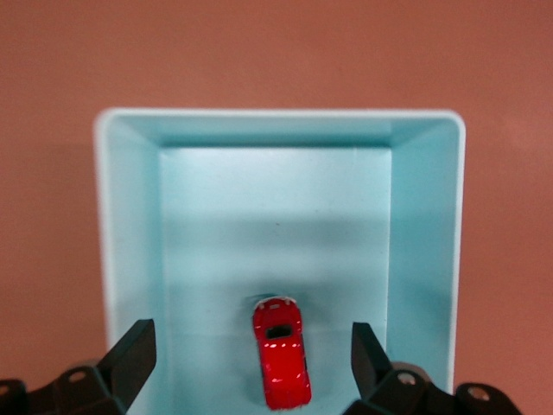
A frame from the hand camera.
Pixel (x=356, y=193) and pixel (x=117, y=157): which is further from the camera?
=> pixel (x=356, y=193)
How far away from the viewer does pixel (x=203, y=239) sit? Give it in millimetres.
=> 324
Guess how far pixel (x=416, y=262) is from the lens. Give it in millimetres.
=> 296
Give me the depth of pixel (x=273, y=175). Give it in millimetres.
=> 323
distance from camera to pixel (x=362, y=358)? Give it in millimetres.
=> 127
